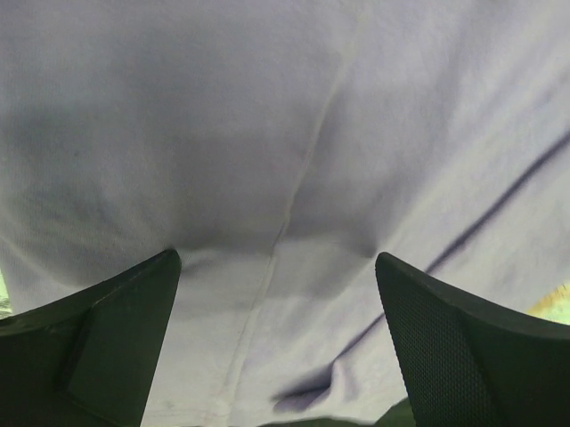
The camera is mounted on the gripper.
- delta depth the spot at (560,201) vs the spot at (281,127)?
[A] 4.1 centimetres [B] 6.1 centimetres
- A
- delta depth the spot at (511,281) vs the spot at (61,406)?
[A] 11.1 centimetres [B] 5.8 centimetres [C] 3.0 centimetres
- A
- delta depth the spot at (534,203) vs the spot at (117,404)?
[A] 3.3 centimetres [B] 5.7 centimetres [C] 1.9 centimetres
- B
